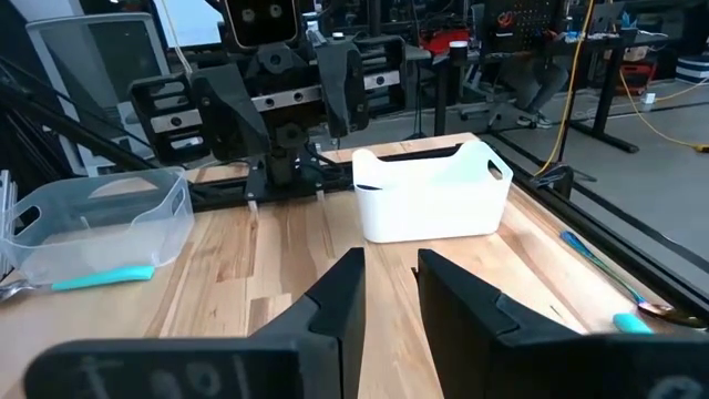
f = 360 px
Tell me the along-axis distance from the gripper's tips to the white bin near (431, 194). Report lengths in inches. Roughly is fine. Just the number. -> 12
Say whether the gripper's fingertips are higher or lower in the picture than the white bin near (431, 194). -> lower
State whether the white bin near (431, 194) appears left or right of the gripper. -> right
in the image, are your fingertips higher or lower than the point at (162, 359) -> higher
